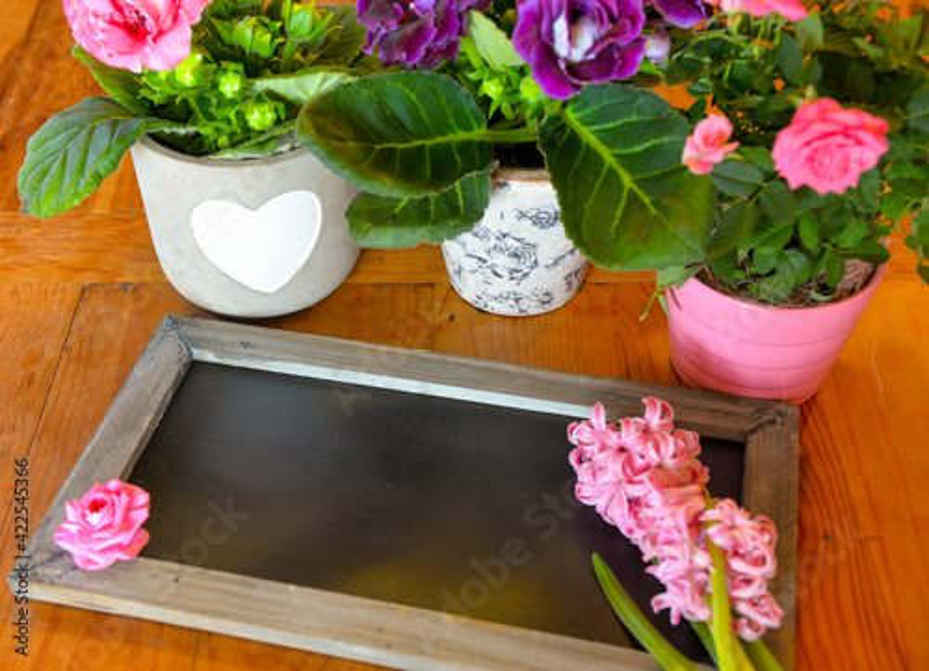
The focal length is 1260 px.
**Please report the distance between the lens and the pink plastic flower pot near (758,341).
a: 68 centimetres b: 131 centimetres c: 253 centimetres**
a

**Quick sanity check: the grey ceramic flower pot near (248,229) more than 130 centimetres out from the camera?
a: No b: Yes**
a

**what is distance between point (344,110) and the grey ceramic flower pot near (248,229)
a: 22 centimetres b: 11 centimetres c: 45 centimetres**
b

**what depth is the white heart on pot near (259,238) at
a: 72 centimetres b: 35 centimetres**
a

**Let me know the depth of point (197,525).
a: 9 centimetres b: 34 centimetres c: 66 centimetres d: 18 centimetres**
c

**For this image, determine the depth of the large green leaf near (398,132).
a: 211 centimetres b: 117 centimetres c: 65 centimetres**
c

